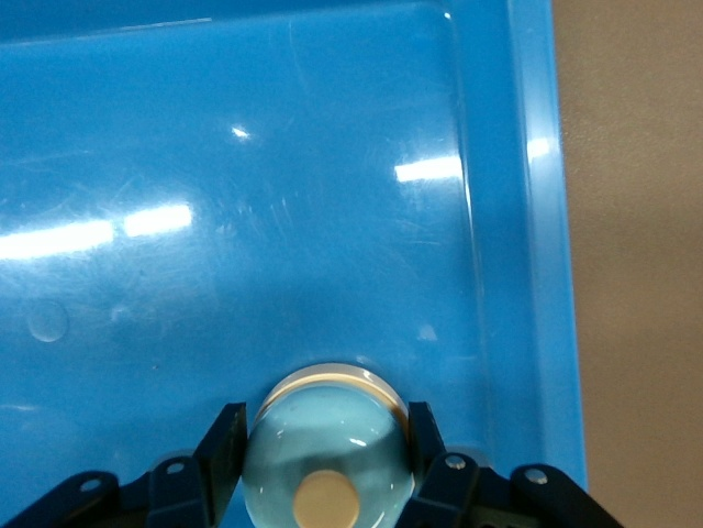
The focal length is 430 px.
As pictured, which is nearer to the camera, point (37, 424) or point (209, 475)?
point (209, 475)

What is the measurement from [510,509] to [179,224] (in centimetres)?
14.6

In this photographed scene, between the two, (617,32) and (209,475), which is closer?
(209,475)

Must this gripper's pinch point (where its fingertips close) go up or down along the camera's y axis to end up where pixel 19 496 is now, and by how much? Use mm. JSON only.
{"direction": "down", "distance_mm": 35}

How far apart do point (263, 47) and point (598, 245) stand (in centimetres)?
15.5

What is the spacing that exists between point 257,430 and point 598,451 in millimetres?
142

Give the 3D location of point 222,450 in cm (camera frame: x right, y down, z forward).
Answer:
(-4.0, 5.6, 12.7)

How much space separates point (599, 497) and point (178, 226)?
208 millimetres

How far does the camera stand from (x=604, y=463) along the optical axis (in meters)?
0.178

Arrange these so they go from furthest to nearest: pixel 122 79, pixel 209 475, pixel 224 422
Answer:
pixel 122 79 → pixel 224 422 → pixel 209 475

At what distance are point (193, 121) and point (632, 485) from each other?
0.235 m

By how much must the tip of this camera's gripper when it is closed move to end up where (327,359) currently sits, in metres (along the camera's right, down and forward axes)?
(0.000, -0.022, 0.007)

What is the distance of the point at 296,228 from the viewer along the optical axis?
0.167 meters

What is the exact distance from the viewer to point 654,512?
179mm

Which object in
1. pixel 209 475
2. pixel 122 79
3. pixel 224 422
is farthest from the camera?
pixel 122 79

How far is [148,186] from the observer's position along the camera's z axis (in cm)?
16.6

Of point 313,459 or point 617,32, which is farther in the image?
point 617,32

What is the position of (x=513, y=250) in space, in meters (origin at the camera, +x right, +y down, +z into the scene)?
(0.056, -0.005, 0.148)

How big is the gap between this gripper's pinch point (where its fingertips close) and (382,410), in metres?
0.031

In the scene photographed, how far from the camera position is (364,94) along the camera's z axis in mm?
164

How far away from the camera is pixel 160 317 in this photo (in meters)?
0.170

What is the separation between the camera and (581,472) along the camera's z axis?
0.146 meters

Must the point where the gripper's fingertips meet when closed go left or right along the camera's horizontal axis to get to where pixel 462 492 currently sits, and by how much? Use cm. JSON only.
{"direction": "right", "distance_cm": 3.7}

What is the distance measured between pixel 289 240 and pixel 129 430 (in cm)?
10.2

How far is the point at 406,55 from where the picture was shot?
16.3 centimetres

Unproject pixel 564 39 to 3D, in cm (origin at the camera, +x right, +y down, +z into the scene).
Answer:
(8.3, -9.0, 16.7)

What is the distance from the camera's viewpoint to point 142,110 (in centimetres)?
16.4
